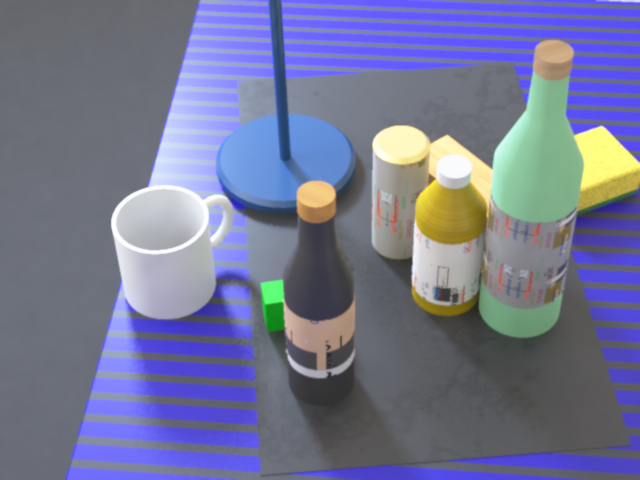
(1) Which of the point at 630,116 or the can at 397,188 is the shorter distance from the camera?
Solution: can at 397,188
(2) Say the depth of the bottle at 319,303. I need it in inches. Leave out the unit.
Solution: 40.8
(3) How far away does the point at 300,289 sit from the point where this was shot? I need it in inches. Leave out the unit.
Solution: 40.7
(4) Depth estimate for the point at 368,293, please. I need it in inches. Leave out the unit.
Solution: 48.3
